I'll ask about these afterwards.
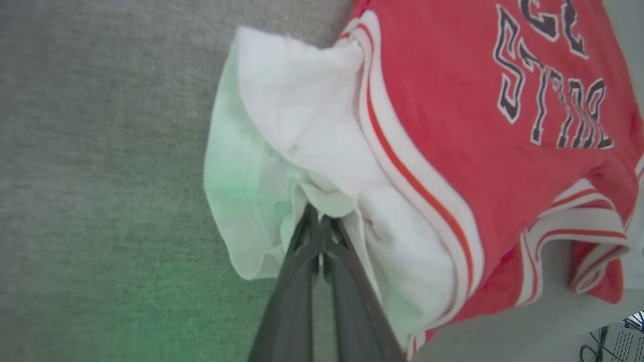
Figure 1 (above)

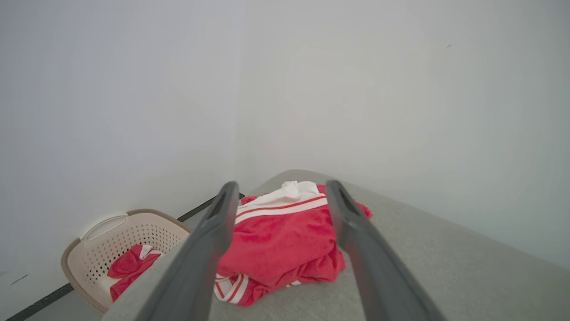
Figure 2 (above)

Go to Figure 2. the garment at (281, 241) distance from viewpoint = 233 mm
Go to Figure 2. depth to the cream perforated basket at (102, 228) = 581 mm
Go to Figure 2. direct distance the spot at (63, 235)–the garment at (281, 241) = 616 mm
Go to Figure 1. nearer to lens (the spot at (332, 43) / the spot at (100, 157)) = the spot at (100, 157)
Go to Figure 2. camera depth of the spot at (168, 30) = 531 mm
